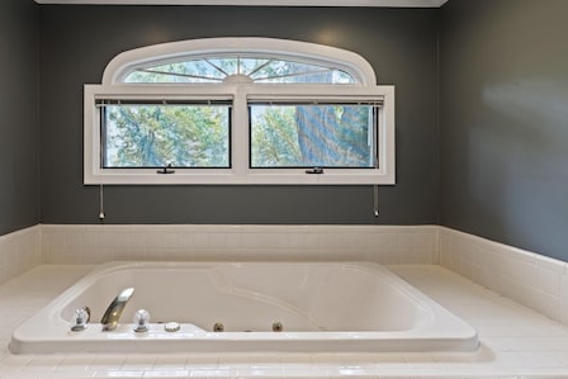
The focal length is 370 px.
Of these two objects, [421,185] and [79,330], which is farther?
[421,185]

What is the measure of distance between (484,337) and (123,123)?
81.9 inches

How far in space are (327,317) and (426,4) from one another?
1.94 m

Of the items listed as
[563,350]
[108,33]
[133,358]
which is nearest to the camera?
[133,358]

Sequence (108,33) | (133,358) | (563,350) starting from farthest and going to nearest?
1. (108,33)
2. (563,350)
3. (133,358)

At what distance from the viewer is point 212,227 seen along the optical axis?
2.22 meters

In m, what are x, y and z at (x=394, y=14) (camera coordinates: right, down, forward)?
(0.66, -1.07, 2.31)

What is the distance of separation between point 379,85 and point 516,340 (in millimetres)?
1489

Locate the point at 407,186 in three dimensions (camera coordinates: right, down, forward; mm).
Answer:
(739, -21, 2389)

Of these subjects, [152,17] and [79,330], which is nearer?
[79,330]

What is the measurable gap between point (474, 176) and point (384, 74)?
0.78m

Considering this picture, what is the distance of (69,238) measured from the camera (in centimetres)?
211

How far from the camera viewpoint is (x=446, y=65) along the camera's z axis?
2.30 metres

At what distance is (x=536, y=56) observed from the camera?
5.44ft

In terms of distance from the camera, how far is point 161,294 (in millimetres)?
2033

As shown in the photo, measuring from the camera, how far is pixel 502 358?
126 cm

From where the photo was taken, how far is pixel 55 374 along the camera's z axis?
98cm

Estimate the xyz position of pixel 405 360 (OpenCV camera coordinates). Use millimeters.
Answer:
(352, 510, 1195)

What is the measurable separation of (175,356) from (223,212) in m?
1.18

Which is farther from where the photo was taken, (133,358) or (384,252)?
(384,252)

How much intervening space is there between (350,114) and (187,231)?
125 centimetres

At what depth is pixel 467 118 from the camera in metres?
2.13

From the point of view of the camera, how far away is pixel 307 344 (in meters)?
1.20
